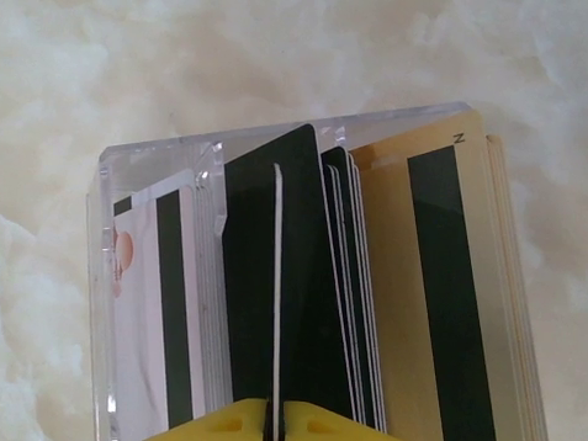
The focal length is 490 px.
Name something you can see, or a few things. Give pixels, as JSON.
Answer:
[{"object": "clear box", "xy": [151, 182]}, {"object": "thin credit card", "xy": [276, 269]}]

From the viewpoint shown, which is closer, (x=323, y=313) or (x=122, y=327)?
(x=323, y=313)

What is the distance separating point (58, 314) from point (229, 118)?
0.10m

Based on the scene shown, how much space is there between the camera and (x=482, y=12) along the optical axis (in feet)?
0.69

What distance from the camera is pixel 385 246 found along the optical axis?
0.429 feet

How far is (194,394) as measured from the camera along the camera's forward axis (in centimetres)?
12.4

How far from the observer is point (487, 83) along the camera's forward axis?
20.3cm

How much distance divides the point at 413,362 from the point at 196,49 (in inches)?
5.64

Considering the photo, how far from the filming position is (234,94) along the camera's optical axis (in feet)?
0.63

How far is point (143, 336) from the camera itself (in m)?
0.14

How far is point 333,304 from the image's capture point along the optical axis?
0.379 ft

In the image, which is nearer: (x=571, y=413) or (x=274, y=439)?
(x=274, y=439)

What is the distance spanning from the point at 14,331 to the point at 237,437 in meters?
0.13

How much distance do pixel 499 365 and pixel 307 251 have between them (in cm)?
5.2

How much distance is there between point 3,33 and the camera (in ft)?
0.61

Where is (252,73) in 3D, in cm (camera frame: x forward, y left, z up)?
(19.4, 1.7, 5.8)

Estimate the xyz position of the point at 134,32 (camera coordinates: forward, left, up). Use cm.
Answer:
(19.3, 6.3, 7.4)

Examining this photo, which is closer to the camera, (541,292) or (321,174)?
(321,174)
